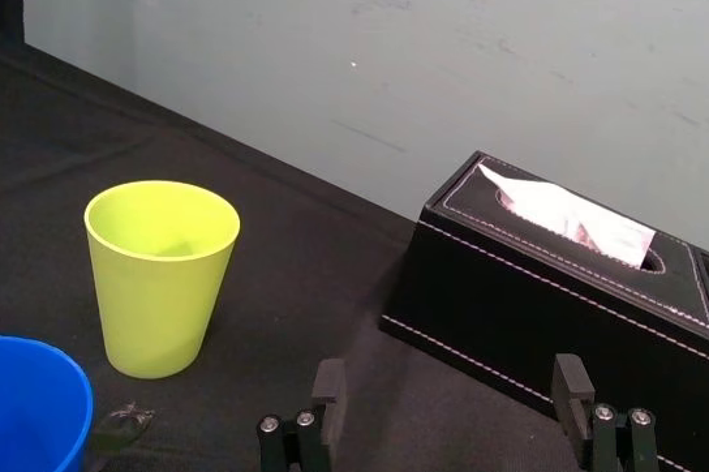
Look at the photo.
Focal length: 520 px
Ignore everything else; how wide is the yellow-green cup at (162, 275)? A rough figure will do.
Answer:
6 centimetres
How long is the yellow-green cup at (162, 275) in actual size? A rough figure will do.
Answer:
10 centimetres
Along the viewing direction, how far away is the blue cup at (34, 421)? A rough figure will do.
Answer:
17 centimetres
